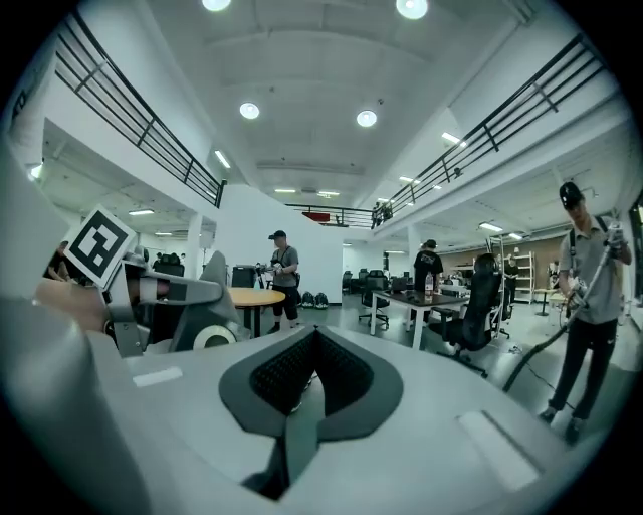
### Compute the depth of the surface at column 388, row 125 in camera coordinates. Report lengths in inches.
143.6 in.

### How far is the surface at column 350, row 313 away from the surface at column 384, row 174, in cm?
489.8 cm.

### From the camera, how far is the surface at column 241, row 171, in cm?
545.3 cm.

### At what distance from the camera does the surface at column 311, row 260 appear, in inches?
160.9 in.

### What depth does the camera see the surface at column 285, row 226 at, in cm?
400.9 cm.

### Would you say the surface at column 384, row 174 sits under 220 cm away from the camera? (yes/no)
No.

